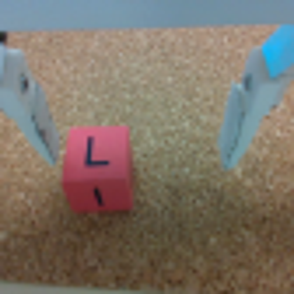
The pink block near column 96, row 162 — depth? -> 18.6cm
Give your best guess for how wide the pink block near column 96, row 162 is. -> 3.4cm
